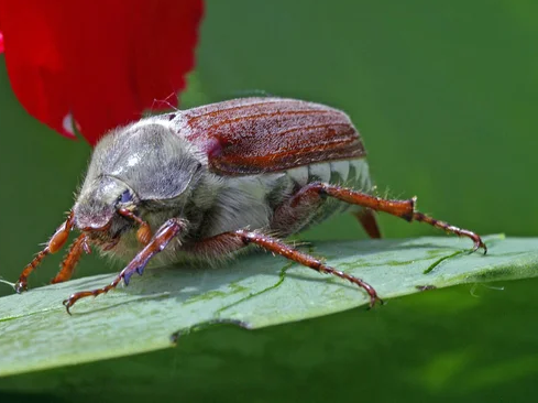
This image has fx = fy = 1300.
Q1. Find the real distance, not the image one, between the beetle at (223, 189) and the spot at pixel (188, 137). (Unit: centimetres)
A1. ~0.5 cm.

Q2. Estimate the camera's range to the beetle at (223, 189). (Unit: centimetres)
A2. ~9.8 cm.

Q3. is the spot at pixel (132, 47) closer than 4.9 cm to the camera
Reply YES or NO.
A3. NO.

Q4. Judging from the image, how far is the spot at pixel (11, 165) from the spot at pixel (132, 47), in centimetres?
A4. ~1.5 cm.

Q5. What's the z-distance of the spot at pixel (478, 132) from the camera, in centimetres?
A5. ~10.7 cm.

